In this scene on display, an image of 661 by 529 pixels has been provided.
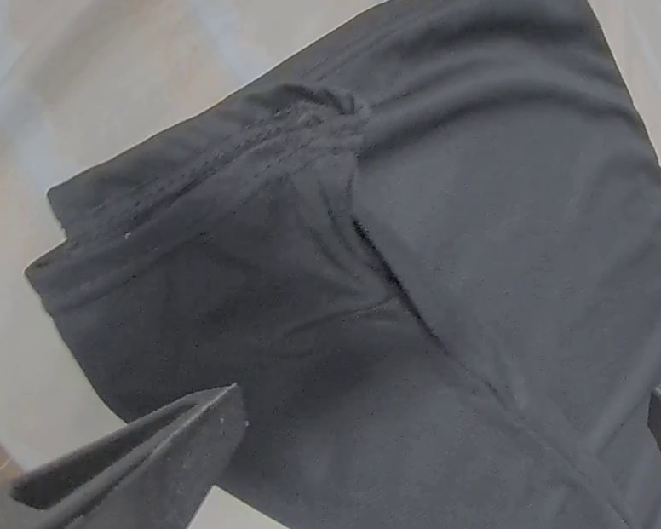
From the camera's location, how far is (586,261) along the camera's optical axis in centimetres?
23.3

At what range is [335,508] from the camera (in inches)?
6.50

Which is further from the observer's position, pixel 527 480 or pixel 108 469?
pixel 527 480

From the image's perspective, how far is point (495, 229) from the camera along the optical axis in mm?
203

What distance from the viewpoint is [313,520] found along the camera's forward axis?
0.532 feet

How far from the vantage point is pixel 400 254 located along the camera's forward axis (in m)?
0.178

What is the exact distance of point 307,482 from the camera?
160 mm

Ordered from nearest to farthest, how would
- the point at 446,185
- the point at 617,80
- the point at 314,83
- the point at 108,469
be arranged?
the point at 108,469, the point at 314,83, the point at 446,185, the point at 617,80

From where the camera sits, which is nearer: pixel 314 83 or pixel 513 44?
pixel 314 83

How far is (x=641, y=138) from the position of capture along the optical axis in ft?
0.835

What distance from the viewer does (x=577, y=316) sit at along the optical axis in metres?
0.231

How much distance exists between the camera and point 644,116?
27.1 centimetres

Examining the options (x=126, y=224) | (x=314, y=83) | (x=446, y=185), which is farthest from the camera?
(x=446, y=185)

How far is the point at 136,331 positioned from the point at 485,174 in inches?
6.26

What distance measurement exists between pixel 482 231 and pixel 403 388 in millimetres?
81

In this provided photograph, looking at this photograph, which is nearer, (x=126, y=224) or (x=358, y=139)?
(x=126, y=224)

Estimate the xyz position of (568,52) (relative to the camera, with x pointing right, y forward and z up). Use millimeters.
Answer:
(140, 220, 127)

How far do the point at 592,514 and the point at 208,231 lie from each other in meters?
0.280

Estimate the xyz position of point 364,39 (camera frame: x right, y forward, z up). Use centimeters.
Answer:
(1.1, 16.9, 9.2)

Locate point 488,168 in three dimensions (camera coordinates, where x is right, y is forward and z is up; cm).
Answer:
(7.5, 20.0, 4.5)

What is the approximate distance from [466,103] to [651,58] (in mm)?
243

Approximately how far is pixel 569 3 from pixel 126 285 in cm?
26.1

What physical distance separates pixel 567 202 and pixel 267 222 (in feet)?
0.559
